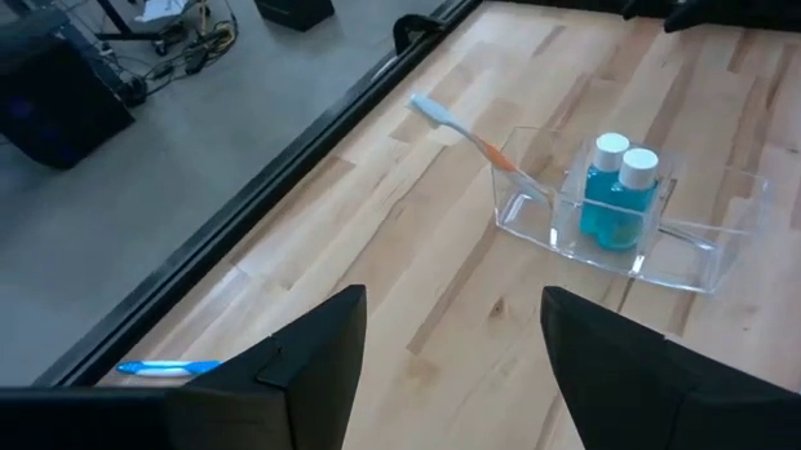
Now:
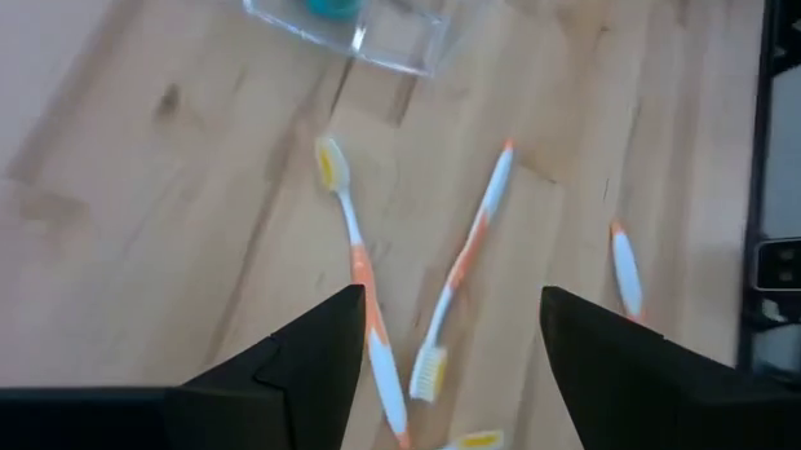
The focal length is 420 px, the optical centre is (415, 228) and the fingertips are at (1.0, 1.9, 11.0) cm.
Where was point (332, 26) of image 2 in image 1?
[616, 256]
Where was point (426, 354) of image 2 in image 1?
out of view
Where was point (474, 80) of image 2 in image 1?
[763, 298]
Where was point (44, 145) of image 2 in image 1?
[427, 331]
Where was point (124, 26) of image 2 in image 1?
[478, 262]
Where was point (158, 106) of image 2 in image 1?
[491, 311]
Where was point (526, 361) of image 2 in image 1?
out of view
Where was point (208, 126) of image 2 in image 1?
[522, 324]
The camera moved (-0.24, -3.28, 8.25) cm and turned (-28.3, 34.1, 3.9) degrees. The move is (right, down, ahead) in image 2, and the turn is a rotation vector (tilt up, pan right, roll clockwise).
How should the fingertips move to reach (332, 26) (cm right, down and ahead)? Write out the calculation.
In image 1: (616, 256)
Lens distortion: small, but the parallax is too slight for a reliable depth
Estimated depth ≈ 27.0 cm
Right of the camera = (x − centre x) × depth ÷ focal length = (332 − 415) × 27.0 ÷ 420 = -5.3 cm
Down from the camera = (y − centre y) × depth ÷ focal length = (26 − 228) × 27.0 ÷ 420 = -13.0 cm
Offset = (right, down, depth) − fingertips = (-5.3, -13.0, 27.0) − (1.0, 1.9, 11.0) = (-6.3, -14.9, 16.0) cm
Between the fingers? no
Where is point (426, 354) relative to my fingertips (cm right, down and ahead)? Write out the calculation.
In image 1: out of view, so can't triangulate
Estimated depth ≈ 24.9 cm
Right of the camera = (x − centre x) × depth ÷ focal length = (426 − 415) × 24.9 ÷ 420 = 0.7 cm
Down from the camera = (y − centre y) × depth ÷ focal length = (354 − 228) × 24.9 ÷ 420 = 7.5 cm
Offset = (right, down, depth) − fingertips = (0.7, 7.5, 24.9) − (1.0, 1.9, 11.0) = (-0.3, 5.6, 13.9) cm
Between the fingers? no
